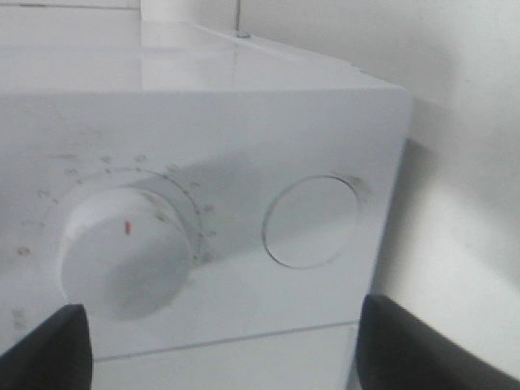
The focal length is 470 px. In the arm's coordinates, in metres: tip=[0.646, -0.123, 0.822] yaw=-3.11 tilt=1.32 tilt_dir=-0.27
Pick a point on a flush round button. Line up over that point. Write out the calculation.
Flush round button: pixel (311, 221)
Spot straight below the gripper: (482, 311)
Gap right in the image ≈ -0.028 m
Gap up in the image ≈ 0.026 m
Image right, in the arm's axes = (cos(yaw), sin(yaw)) = (cos(-3.11), sin(-3.11)) = (-1.000, -0.032)
Image up, in the arm's axes = (-sin(yaw), cos(yaw)) = (0.032, -1.000)
Move = gap right · image right + gap up · image up = -0.028 · (-1.000, -0.032) + 0.026 · (0.032, -1.000) = (0.029, -0.025) m
New position = tip + move = (0.646, -0.123) + (0.029, -0.025) = (0.675, -0.148) m
Length of the move = √(0.029² + (-0.025)²) = 0.038 m
Lined up to begin with (within 0.02 m)? 0.038 ≥ 0.02, so no
